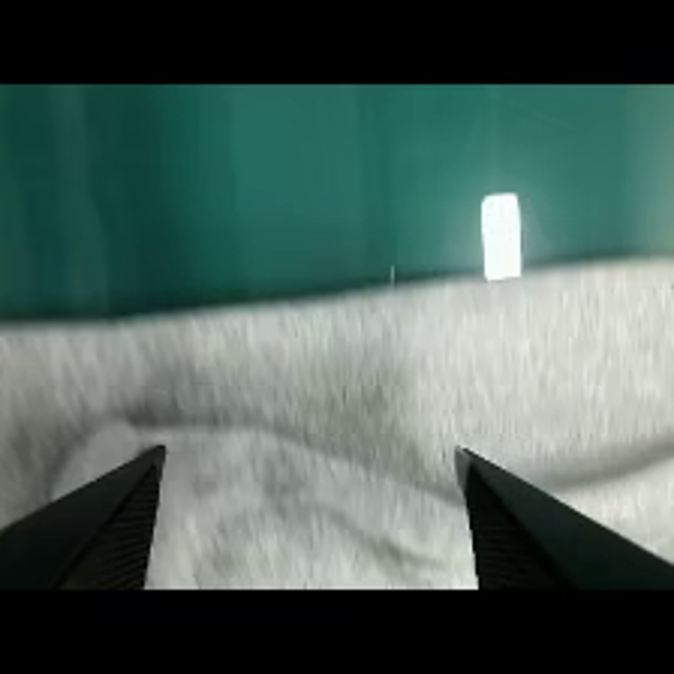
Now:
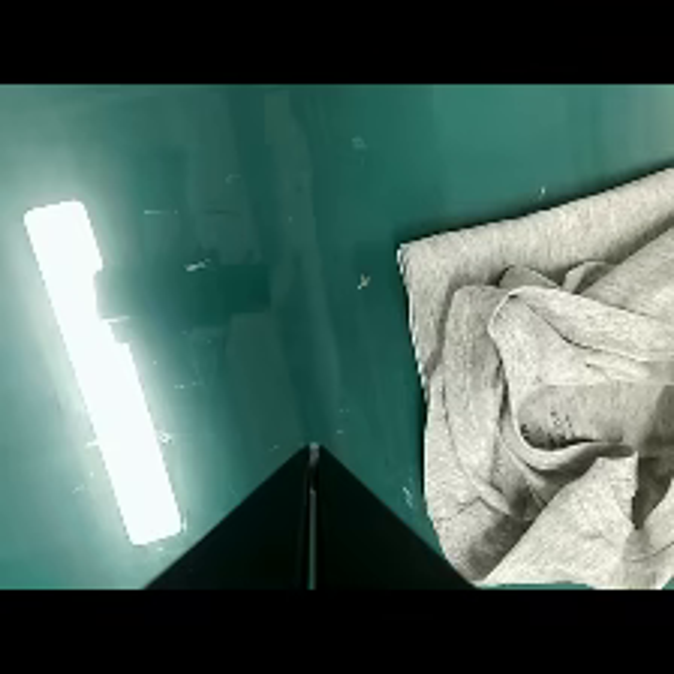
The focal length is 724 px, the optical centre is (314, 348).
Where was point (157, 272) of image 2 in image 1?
out of view
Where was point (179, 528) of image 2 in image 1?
out of view
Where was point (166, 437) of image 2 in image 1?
out of view
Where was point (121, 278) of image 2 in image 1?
out of view
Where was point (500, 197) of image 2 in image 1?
[327, 268]
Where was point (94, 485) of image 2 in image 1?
out of view
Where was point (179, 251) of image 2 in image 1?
out of view
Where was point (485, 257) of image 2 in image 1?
[303, 356]
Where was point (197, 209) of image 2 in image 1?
out of view
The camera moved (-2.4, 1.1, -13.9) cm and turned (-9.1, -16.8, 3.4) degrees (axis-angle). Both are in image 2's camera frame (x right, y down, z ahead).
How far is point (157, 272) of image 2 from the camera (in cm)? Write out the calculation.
Match in image 1: out of view, so can't triangulate
Depth ≈ 32.7 cm
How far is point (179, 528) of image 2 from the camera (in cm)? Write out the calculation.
Match in image 1: out of view, so can't triangulate
Depth ≈ 35.8 cm
